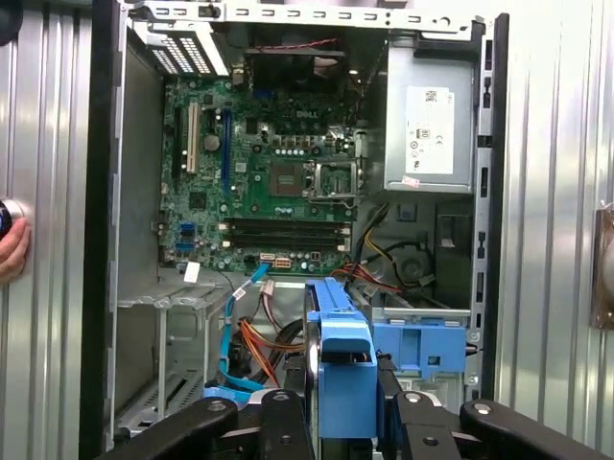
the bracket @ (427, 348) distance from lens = 32.6cm
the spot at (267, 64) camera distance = 36.5cm
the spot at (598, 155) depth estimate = 49.8cm
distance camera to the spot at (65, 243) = 49.6cm
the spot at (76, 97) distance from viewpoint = 49.3cm
